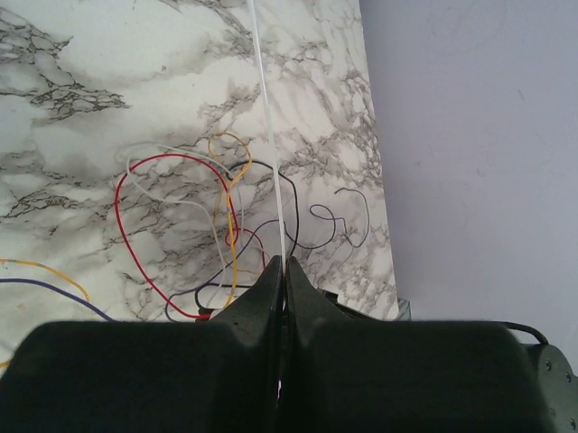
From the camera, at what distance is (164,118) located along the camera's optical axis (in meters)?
0.311

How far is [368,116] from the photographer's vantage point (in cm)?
70.5

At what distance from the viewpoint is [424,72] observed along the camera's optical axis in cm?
74.2

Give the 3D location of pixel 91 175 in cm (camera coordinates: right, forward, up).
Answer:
(-14.3, 25.6, 3.1)

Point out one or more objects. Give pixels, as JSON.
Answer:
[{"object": "white zip tie", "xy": [271, 135]}]

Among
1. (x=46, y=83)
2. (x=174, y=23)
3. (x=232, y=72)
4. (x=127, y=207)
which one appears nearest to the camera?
(x=46, y=83)

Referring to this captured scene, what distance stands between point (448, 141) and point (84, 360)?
2.653 ft

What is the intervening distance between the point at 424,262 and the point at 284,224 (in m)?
0.485

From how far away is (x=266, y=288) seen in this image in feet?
0.343

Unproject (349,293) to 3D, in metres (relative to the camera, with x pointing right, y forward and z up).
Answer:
(0.100, 0.581, -0.125)

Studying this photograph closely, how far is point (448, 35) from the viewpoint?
0.707 meters

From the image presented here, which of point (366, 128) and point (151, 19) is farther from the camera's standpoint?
point (366, 128)

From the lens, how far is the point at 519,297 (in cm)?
70.6

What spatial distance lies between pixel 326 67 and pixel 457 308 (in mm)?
582

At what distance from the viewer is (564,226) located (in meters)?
0.647

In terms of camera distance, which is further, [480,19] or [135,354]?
[480,19]

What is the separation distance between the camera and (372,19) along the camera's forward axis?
2.583 feet

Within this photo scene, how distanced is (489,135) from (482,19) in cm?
22.1
